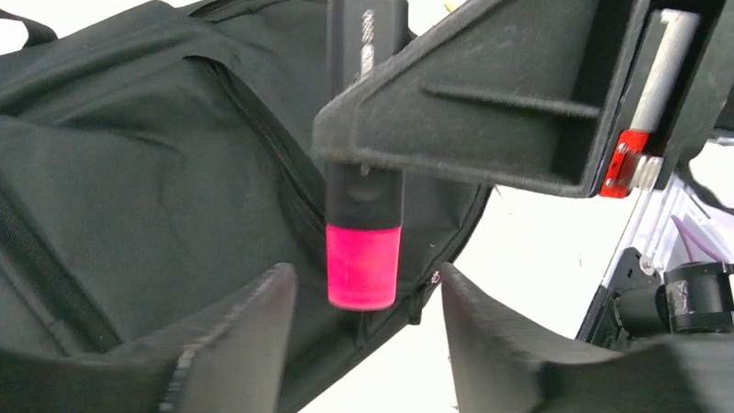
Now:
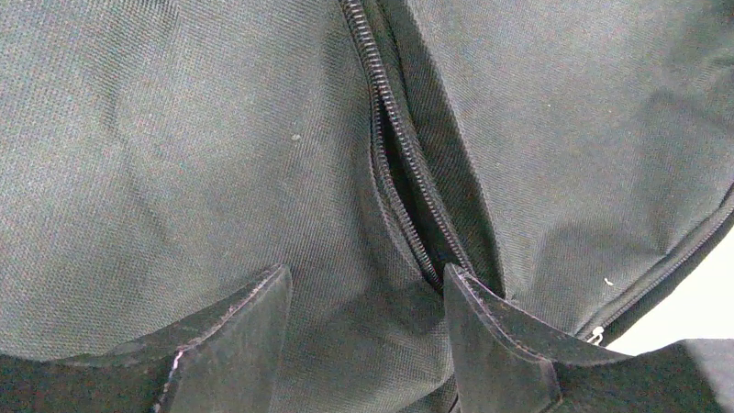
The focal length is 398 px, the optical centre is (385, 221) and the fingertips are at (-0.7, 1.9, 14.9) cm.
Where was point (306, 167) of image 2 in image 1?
[255, 209]
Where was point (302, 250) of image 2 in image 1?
[260, 250]
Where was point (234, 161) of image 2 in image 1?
[218, 212]
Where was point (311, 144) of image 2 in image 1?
[255, 197]
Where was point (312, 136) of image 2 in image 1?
[255, 194]
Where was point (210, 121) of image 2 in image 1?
[205, 196]
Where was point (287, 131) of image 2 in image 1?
[243, 194]
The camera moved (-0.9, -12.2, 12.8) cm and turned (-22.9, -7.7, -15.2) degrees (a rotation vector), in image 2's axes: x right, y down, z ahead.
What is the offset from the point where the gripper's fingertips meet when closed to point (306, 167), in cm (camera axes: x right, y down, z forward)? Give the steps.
Same point in image 1: (255, 209)
Lens distortion: small
Without the rotation = (255, 209) rotated by (22.9, 7.7, 15.2) degrees = (331, 13)
Shift in y = 13 − 167 = -154 px
Pixels from centre = 13 − 221 = -208 px
Depth = (focal length × move down − pixels from centre × move ahead) ÷ shift = (398 × (-12.2) − (-208) × 12.8) ÷ (-154) = (-4855.6 − (-2662.4)) ÷ (-154) = -2193.2 ÷ (-154) = 14.2 cm
Right of the camera = (x − centre x) × depth ÷ focal length = (306 − 385) × 14.2 ÷ 398 = -2.8 cm
Down from the camera = (y − centre y) × depth ÷ focal length = (167 − 221) × 14.2 ÷ 398 = -1.9 cm
From the fingertips = (right, down, depth) − fingertips = (-2.8, -1.9, 14.2) − (-0.7, 1.9, 14.9) = (-2.1, -3.8, -0.7) cm
Would closing now pinch that exact spot? no
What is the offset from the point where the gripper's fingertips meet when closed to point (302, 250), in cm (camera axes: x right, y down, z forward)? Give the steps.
Same point in image 1: (260, 250)
Lens distortion: small
Without the rotation = (260, 250) rotated by (22.9, 7.7, 15.2) degrees = (329, 61)
Shift in y = 61 − 250 = -189 px
Pixels from centre = 61 − 221 = -160 px
Depth = (focal length × move down − pixels from centre × move ahead) ÷ shift = (398 × (-12.2) − (-160) × 12.8) ÷ (-189) = (-4855.6 − (-2048)) ÷ (-189) = -2807.6 ÷ (-189) = 14.9 cm
Right of the camera = (x − centre x) × depth ÷ focal length = (302 − 385) × 14.9 ÷ 398 = -3.1 cm
Down from the camera = (y − centre y) × depth ÷ focal length = (250 − 221) × 14.9 ÷ 398 = 1.1 cm
From the fingertips = (right, down, depth) − fingertips = (-3.1, 1.1, 14.9) − (-0.7, 1.9, 14.9) = (-2.4, -0.8, 0.0) cm
Would closing now pinch that exact spot? maybe
